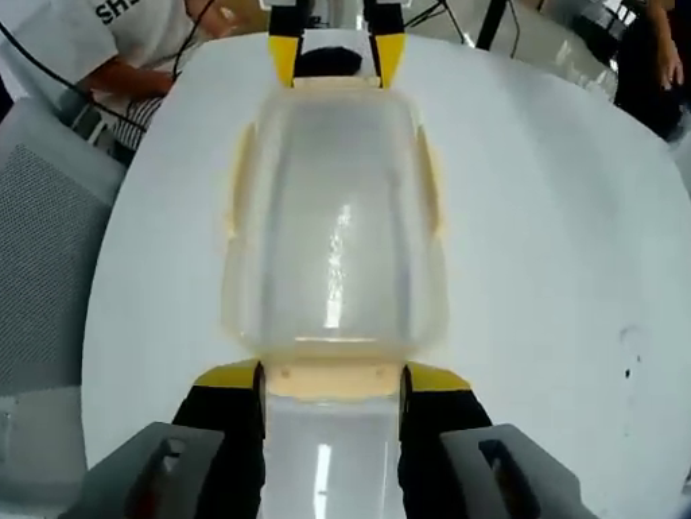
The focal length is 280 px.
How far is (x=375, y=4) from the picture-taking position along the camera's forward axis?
12.4 cm

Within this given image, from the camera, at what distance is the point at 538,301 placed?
0.689 ft

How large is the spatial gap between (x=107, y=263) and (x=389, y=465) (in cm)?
30.4

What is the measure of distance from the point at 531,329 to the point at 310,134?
24.0 cm

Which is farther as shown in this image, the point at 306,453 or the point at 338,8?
the point at 338,8

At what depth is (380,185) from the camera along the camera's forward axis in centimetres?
18.7

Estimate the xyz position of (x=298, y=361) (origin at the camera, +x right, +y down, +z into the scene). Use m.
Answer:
(-0.019, 0.042, 0.111)

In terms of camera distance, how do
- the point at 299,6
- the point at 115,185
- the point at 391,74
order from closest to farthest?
the point at 299,6
the point at 391,74
the point at 115,185

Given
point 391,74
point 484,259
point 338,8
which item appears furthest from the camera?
point 338,8

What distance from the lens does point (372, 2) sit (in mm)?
122

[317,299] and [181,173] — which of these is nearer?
[317,299]

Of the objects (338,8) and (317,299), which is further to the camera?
(338,8)

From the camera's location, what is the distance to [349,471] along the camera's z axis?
16.7cm

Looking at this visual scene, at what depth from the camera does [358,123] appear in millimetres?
198

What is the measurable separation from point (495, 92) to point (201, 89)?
1.260 feet

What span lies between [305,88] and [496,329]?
0.23m

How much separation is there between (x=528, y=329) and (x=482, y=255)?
7.8 centimetres

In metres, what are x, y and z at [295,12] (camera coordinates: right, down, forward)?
(-0.028, -0.152, 0.126)

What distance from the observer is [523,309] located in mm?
208

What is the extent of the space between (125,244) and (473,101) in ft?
1.35

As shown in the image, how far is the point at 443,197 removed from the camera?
237 millimetres

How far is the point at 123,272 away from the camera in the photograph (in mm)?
205

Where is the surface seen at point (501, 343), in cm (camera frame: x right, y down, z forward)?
(12.6, 6.9, 19.9)
